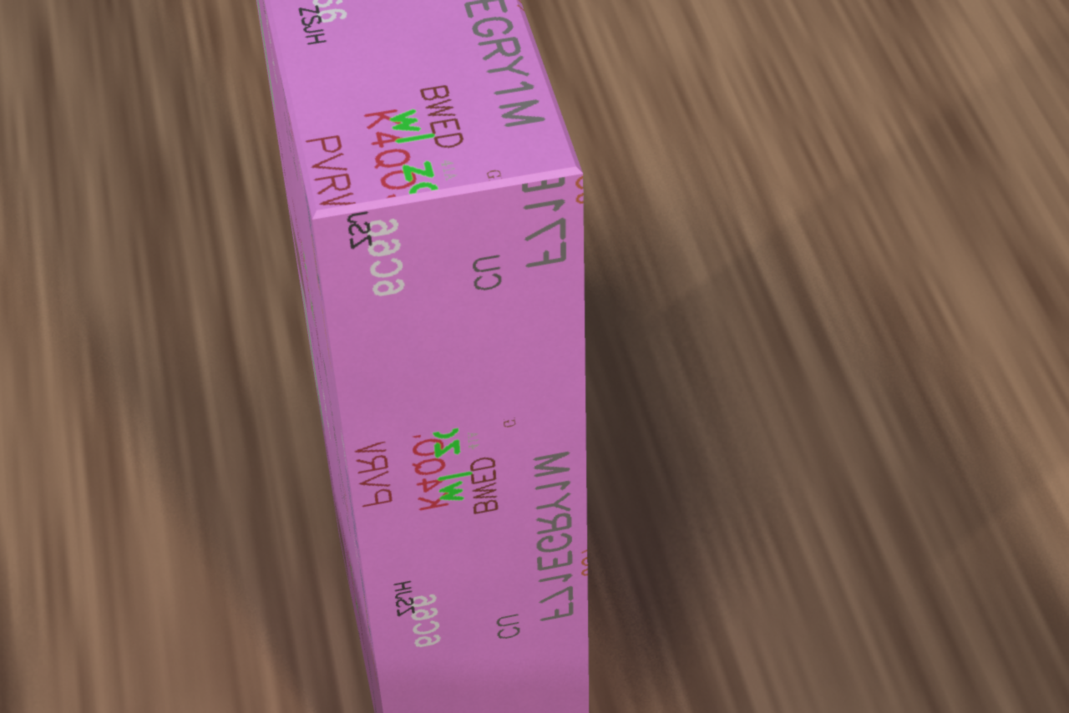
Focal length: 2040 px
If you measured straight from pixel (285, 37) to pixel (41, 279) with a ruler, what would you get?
24.2 centimetres
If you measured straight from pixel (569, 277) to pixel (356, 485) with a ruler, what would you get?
5.2 centimetres
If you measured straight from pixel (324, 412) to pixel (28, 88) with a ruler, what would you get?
22.7 centimetres
